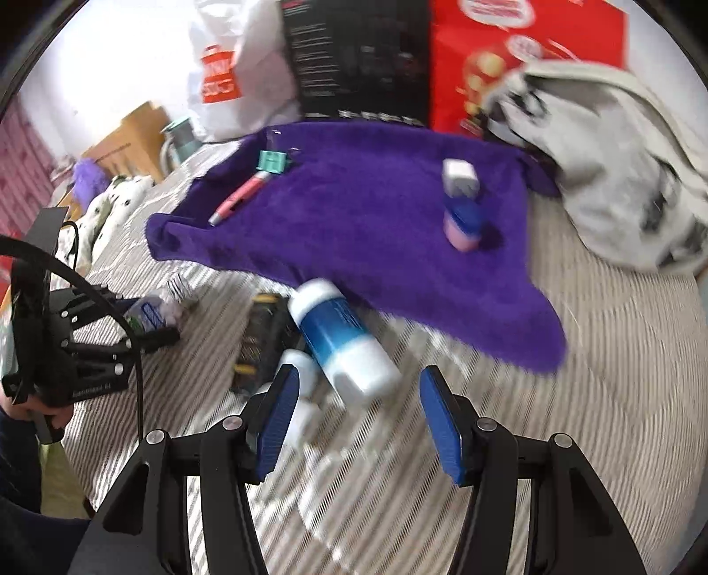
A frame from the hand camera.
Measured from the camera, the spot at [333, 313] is 153 millimeters away.
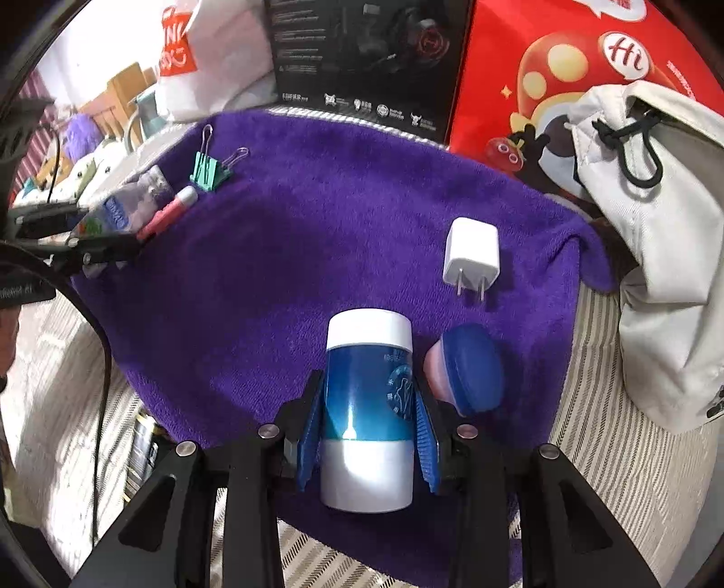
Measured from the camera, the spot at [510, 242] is 157 millimeters away.
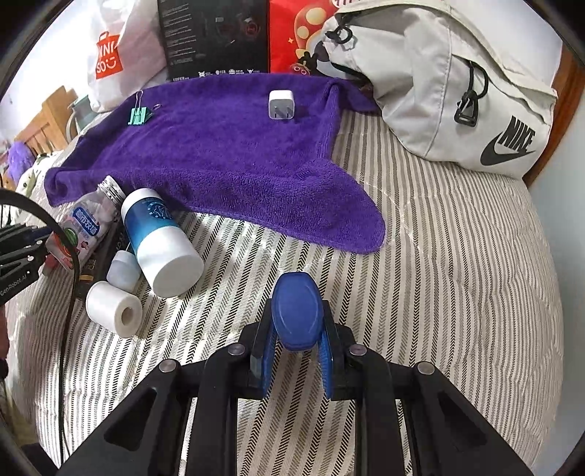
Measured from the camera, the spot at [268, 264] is 140 millimeters away.
